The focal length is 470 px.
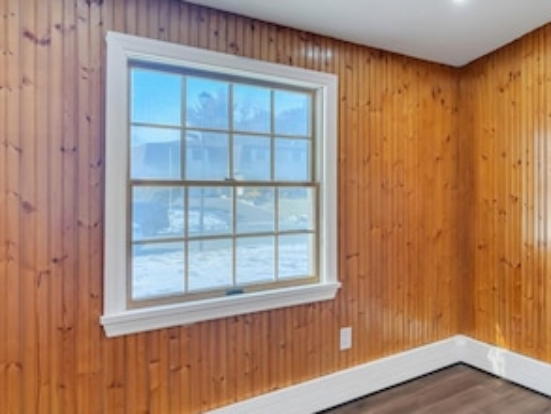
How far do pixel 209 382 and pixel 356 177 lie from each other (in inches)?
57.3

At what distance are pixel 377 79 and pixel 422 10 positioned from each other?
2.04ft

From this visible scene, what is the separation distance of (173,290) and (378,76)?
6.05 ft

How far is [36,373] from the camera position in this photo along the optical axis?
238 centimetres

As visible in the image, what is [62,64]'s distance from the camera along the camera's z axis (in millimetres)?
2366

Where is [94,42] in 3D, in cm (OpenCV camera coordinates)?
(-78, -77, 241)

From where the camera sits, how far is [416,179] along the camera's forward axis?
3283mm

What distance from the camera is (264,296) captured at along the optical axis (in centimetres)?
278

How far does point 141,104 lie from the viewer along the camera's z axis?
255cm

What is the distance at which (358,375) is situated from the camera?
3053 mm

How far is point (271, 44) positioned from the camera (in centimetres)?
277

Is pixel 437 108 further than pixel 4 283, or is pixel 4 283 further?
pixel 437 108

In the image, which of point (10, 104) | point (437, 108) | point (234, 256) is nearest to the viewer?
point (10, 104)

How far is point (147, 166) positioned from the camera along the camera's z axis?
256 centimetres

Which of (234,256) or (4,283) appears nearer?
(4,283)

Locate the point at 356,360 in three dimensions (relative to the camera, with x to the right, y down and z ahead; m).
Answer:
(0.56, 1.00, 3.09)

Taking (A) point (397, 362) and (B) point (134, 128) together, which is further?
(A) point (397, 362)

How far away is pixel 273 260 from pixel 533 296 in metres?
1.79

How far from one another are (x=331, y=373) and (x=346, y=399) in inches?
8.0

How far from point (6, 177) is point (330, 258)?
5.41ft

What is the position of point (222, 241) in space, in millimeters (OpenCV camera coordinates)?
(-247, 186, 2752)

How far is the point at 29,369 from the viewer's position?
2.37 metres

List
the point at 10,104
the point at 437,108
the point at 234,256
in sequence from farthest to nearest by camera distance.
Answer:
the point at 437,108, the point at 234,256, the point at 10,104
